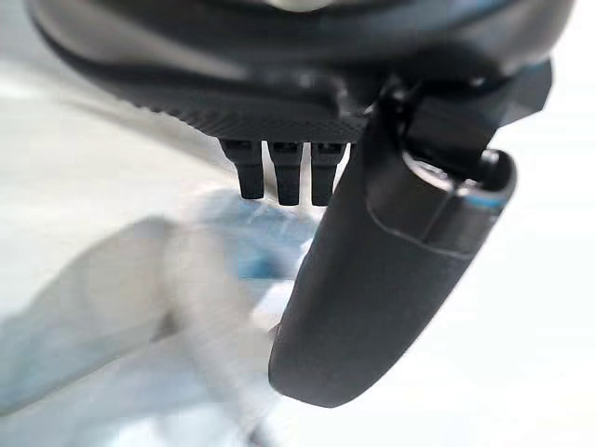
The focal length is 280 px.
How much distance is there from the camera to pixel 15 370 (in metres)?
0.10

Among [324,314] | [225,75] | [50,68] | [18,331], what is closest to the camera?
[225,75]

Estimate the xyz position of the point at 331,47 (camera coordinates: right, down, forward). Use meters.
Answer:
(0.003, -0.029, 0.044)

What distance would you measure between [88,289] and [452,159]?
0.517ft

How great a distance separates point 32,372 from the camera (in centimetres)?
10.7

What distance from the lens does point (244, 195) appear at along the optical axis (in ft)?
0.47

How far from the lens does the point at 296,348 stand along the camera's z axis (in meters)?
0.08

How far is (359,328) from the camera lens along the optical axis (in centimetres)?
6.8

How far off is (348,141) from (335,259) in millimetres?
35

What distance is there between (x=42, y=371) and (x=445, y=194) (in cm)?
15.4

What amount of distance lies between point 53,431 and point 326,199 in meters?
0.14

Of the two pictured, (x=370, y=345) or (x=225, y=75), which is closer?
(x=225, y=75)

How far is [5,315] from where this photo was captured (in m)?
0.11

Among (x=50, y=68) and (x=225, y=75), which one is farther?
(x=50, y=68)

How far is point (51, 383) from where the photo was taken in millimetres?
109

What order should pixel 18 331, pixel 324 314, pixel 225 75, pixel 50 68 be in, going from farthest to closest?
pixel 50 68, pixel 18 331, pixel 324 314, pixel 225 75

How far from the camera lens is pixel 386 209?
2.04 inches

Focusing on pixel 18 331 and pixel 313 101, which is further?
pixel 18 331

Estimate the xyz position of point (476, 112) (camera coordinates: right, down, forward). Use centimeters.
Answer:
(2.8, -2.1, 4.8)

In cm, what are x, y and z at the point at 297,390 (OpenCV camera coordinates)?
(-0.5, 5.0, 9.1)

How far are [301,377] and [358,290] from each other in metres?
0.04

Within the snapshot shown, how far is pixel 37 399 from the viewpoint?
0.10 metres

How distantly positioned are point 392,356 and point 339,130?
0.06 m
